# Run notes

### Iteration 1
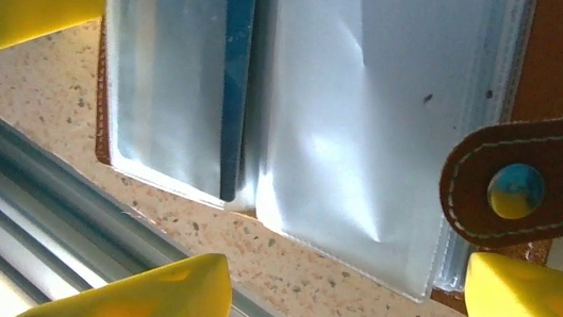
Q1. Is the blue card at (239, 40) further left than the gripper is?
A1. Yes


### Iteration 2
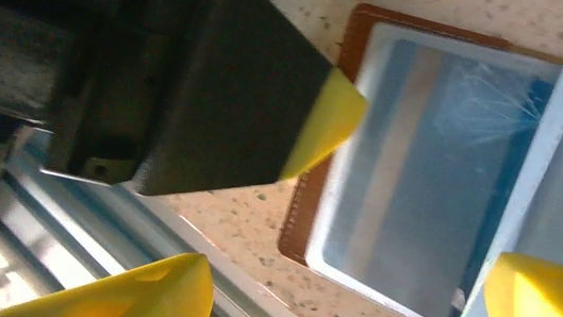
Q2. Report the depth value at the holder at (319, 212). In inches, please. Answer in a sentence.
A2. The depth is 6.5 inches.


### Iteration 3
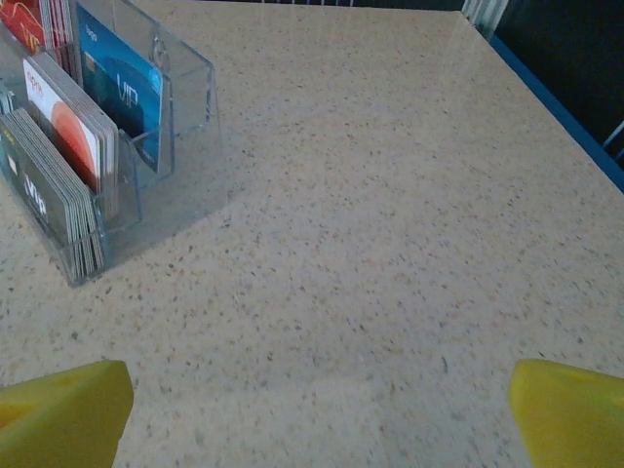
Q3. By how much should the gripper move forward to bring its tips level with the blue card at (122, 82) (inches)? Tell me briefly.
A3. Around 5.6 inches forward.

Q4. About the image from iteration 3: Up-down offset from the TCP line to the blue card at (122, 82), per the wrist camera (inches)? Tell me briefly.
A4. 2.3 inches up.

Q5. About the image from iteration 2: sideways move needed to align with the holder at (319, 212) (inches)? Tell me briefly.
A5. About 0.4 inches left.

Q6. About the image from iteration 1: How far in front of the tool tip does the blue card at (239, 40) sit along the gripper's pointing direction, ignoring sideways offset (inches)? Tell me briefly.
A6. Around 1.7 inches forward.

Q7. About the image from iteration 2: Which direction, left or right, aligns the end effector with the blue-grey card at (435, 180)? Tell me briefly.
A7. Confirmed: right.

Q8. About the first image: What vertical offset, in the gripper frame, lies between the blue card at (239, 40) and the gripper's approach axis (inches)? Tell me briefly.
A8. A correction of 1.6 inches up.

